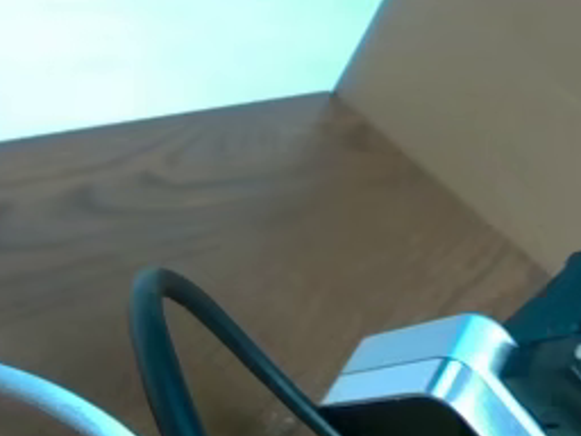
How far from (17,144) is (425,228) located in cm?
42.5

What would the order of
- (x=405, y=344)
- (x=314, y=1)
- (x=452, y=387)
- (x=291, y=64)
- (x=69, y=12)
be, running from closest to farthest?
(x=452, y=387) → (x=405, y=344) → (x=69, y=12) → (x=314, y=1) → (x=291, y=64)

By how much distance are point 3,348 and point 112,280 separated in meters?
0.10

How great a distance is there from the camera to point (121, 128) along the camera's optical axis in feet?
2.17

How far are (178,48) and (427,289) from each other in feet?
1.04

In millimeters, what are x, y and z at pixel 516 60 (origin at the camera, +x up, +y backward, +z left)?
(169, -821, -243)

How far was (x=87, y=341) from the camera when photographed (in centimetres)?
45.3

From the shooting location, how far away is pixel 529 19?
2.642ft

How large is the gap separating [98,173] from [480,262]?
1.361ft

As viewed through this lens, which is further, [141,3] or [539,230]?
[539,230]

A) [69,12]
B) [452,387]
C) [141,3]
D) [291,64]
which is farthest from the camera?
[291,64]

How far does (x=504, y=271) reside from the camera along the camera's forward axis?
2.627 ft

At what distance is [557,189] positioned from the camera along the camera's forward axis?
0.82 metres

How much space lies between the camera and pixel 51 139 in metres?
0.60

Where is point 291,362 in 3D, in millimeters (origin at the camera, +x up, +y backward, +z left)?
(-105, -529, 0)

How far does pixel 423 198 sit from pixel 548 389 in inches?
28.29

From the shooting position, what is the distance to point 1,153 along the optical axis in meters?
0.56

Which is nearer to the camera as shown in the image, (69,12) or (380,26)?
(69,12)

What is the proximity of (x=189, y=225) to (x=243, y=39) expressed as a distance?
22.6 centimetres

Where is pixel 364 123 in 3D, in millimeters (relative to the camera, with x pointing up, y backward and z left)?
(115, -926, -90)

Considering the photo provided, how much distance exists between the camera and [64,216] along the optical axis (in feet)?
1.75

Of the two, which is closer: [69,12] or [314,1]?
[69,12]

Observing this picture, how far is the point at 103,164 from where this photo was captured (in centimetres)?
60.6
